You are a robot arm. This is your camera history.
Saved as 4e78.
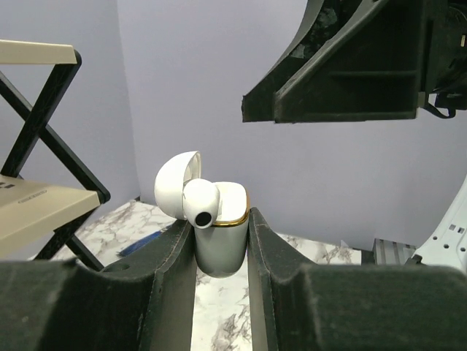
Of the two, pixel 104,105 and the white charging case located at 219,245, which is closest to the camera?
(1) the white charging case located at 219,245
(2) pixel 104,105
1
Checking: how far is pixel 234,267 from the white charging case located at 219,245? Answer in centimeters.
1.3 cm
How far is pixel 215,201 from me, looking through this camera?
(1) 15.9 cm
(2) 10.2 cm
2
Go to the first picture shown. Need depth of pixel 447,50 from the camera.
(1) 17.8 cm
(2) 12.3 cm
1
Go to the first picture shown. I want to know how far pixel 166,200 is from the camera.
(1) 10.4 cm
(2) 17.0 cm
1
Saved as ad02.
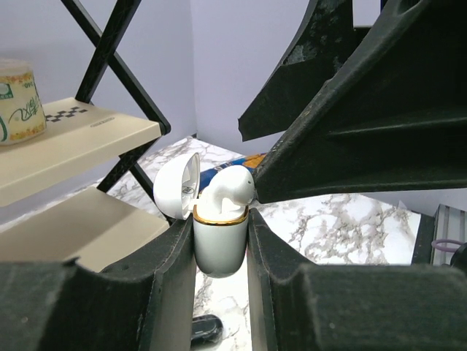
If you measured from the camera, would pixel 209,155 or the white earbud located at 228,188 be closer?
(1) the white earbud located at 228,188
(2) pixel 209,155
1
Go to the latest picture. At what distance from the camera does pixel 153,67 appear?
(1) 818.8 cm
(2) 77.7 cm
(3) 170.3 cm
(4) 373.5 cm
2
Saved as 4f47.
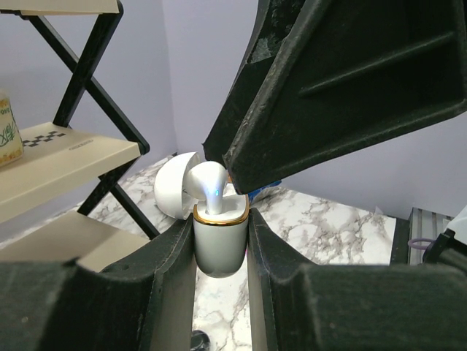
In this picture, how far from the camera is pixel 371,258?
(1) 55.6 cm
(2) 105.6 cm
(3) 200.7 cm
1
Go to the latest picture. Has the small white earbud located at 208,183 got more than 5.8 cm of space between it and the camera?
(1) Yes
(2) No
1
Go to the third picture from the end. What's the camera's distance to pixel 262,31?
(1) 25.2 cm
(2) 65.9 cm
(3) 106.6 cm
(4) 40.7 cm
2
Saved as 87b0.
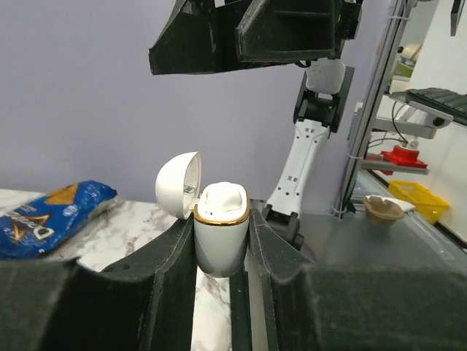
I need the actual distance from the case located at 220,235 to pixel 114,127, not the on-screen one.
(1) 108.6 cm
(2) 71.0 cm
2
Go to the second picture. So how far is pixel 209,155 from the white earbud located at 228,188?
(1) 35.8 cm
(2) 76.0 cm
2
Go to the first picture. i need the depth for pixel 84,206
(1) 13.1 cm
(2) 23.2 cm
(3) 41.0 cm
3
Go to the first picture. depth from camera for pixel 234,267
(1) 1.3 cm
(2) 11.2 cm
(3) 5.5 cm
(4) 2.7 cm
2
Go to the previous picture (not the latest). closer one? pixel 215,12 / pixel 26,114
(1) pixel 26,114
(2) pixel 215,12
1
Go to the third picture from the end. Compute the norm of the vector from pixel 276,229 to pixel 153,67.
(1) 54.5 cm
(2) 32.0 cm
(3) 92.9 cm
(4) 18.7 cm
1
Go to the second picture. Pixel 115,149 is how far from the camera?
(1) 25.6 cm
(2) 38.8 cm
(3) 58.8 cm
2
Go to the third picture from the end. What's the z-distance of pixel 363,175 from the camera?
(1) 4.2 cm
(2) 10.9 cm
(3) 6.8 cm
2
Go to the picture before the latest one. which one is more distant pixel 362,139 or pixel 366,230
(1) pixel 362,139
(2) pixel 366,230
2
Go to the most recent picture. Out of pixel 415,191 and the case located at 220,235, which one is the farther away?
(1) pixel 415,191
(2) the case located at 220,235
1
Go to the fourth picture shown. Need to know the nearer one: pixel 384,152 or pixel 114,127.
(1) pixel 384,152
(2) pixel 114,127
2
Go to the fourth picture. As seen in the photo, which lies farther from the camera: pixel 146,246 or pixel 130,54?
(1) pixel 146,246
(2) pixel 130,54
2
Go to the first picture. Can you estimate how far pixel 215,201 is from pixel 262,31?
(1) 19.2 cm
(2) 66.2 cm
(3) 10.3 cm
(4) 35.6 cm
2
